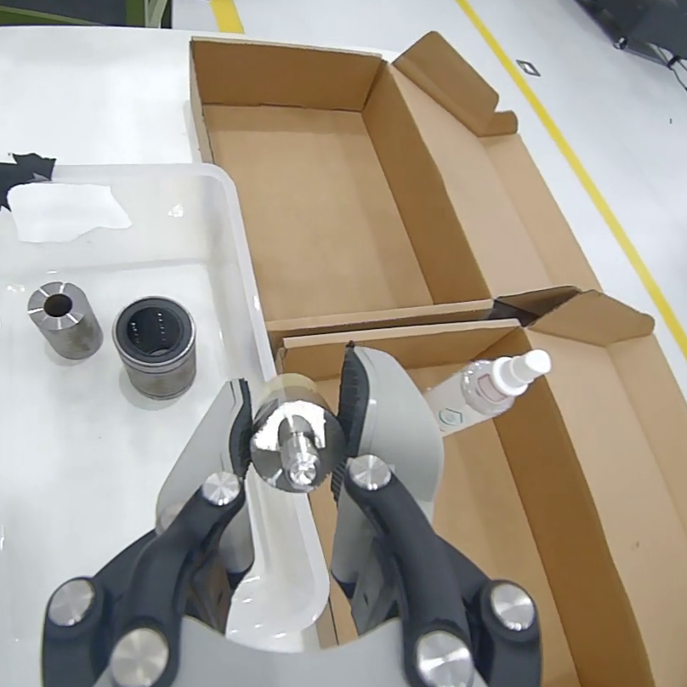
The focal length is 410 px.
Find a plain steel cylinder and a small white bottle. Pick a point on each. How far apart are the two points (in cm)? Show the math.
Plain steel cylinder: pixel (61, 312), depth ≈ 28.8 cm
Small white bottle: pixel (484, 389), depth ≈ 26.6 cm
Offset in the image plane ≈ 29.8 cm
Depth offset = 28.8 − 26.6 = 2.2 cm
Straight-line distance = √(offset in the image plane² + depth offset²) = √(29.8² + 2.2²) = 29.9 cm
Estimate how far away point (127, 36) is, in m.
0.452
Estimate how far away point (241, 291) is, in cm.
27.2
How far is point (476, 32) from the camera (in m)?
1.945
